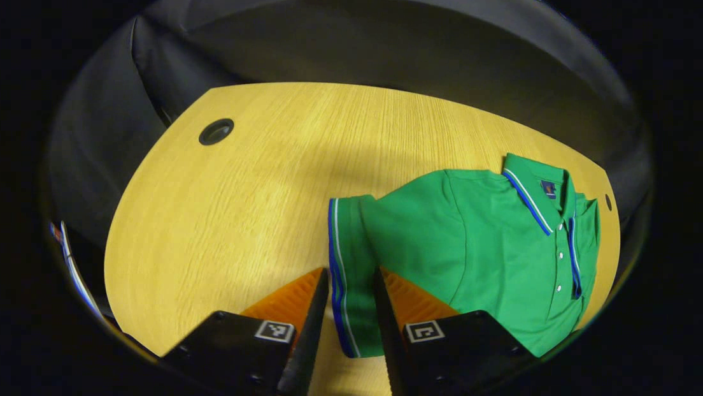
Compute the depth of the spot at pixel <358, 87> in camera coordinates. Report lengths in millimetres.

260 mm

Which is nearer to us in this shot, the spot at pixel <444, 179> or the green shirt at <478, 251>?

the green shirt at <478, 251>

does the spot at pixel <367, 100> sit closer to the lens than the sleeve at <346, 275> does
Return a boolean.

false

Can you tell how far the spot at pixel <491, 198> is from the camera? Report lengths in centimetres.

17.7 cm

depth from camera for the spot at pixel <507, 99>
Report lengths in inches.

8.2 in

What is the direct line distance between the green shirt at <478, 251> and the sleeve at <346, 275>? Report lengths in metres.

0.117 m

